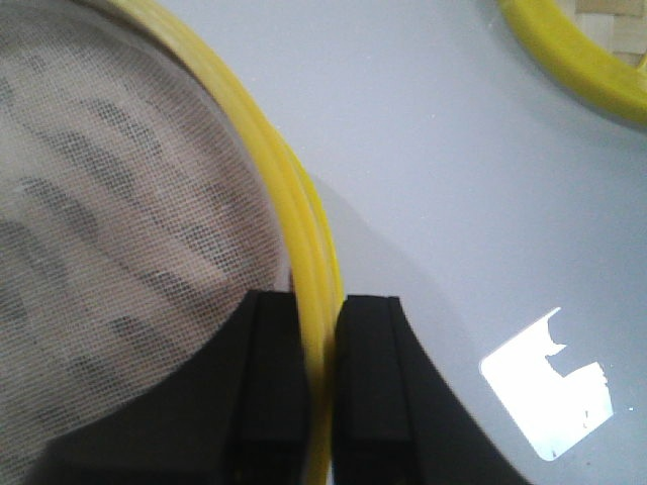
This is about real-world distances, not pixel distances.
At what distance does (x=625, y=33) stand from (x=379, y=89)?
11.4cm

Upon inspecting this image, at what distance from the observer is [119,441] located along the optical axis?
0.06 meters

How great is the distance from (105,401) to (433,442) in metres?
0.11

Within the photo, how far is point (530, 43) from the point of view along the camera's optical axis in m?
0.24

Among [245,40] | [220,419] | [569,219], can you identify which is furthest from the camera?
[245,40]

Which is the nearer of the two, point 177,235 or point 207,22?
point 177,235

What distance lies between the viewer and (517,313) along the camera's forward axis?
0.753 feet

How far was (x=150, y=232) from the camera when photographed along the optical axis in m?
0.15

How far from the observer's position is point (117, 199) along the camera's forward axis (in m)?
0.15

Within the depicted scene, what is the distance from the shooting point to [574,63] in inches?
9.26

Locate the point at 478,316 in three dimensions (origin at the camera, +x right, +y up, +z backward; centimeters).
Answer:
(7.1, -4.5, -22.9)

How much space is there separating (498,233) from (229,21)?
0.17 m

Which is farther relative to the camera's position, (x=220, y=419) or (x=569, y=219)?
(x=569, y=219)

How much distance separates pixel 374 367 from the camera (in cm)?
8.7

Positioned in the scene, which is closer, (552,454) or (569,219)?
(552,454)

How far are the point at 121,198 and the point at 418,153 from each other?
0.15m

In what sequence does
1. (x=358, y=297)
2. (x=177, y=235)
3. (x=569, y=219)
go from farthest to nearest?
(x=569, y=219) > (x=177, y=235) > (x=358, y=297)

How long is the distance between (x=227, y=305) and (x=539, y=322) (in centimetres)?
15.4

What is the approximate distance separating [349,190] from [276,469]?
0.586ft

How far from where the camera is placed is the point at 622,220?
0.779ft

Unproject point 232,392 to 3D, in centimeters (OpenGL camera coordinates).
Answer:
(-1.4, -2.6, -7.5)

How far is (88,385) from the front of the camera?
14.3 cm

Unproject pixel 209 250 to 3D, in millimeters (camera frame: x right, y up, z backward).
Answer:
(-33, -9, -144)
